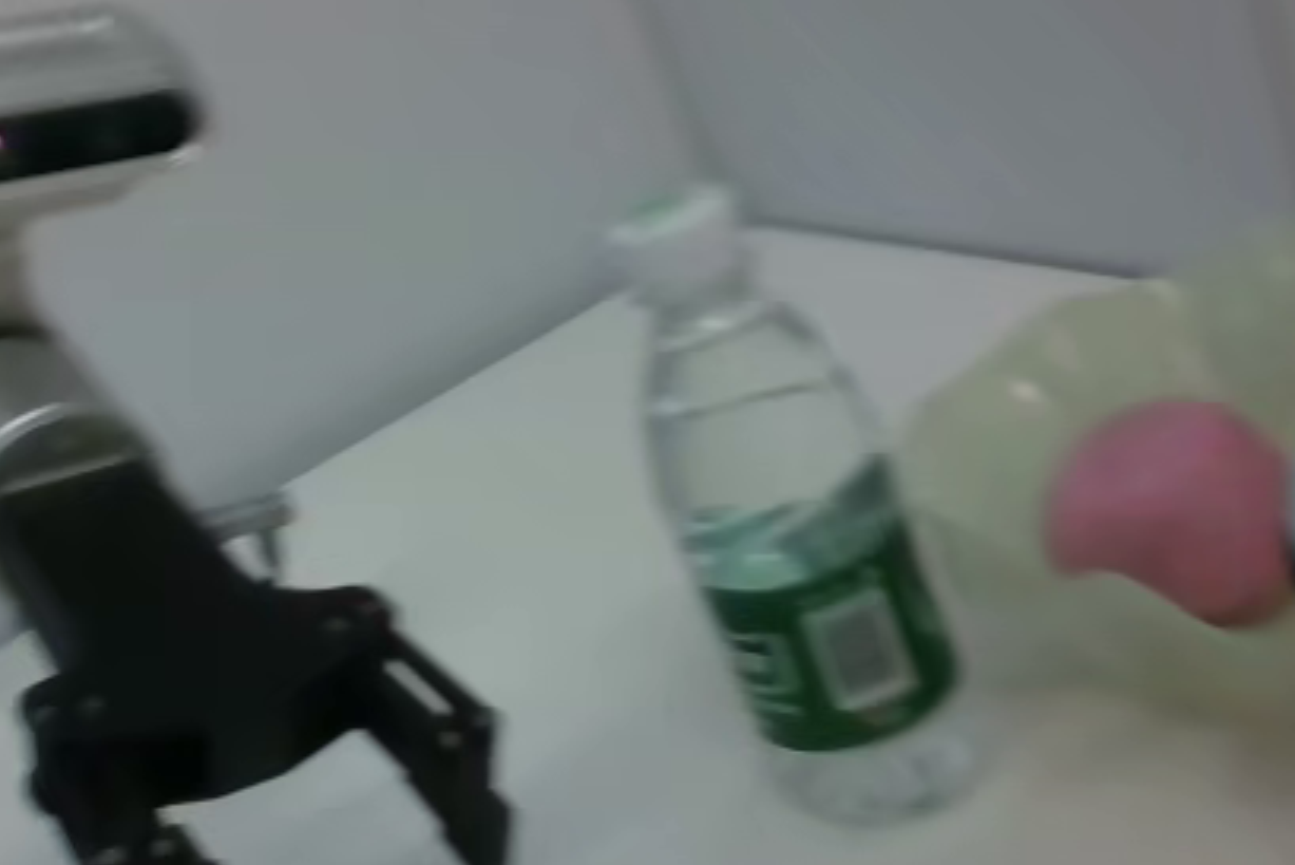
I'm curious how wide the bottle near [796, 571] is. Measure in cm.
About 5.9 cm across.
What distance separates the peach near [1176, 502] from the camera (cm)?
I'd say 51.5 cm.
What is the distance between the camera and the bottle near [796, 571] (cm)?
Roughly 49.0 cm from the viewpoint.
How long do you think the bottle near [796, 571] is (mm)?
It's about 179 mm long.
